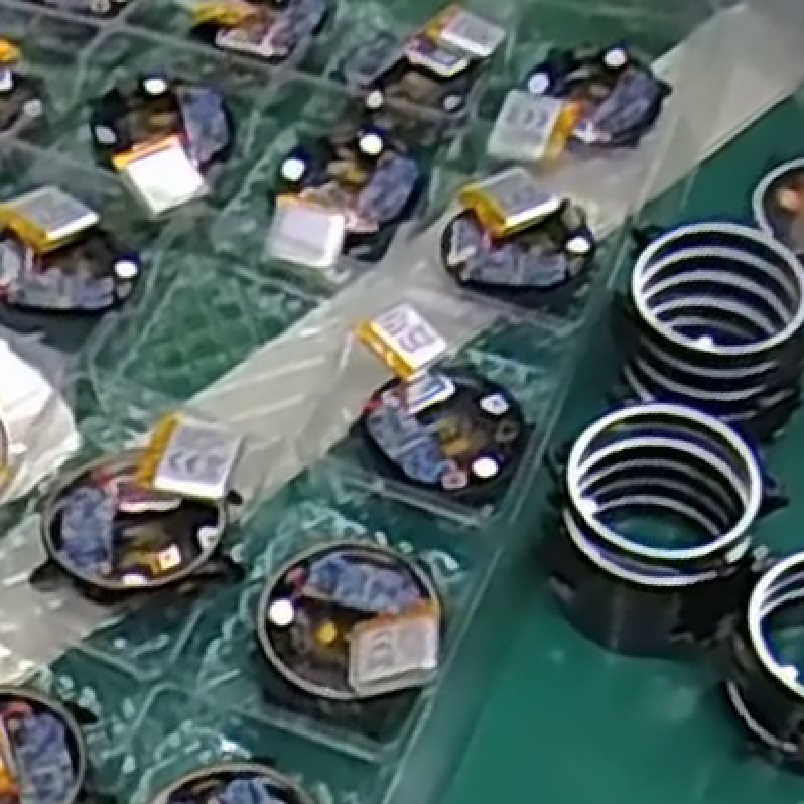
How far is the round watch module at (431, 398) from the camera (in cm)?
42.1
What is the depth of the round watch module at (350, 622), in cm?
38.3
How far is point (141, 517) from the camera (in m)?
0.388
